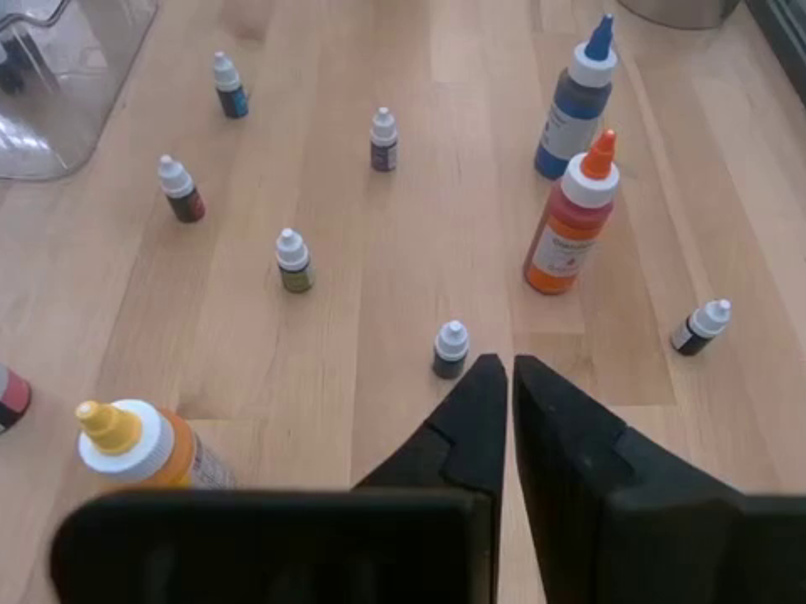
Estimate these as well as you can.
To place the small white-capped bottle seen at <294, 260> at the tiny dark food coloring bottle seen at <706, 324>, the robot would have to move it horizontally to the right in the image.
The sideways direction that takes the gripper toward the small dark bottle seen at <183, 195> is left.
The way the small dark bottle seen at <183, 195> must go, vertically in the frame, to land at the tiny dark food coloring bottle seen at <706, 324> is down.
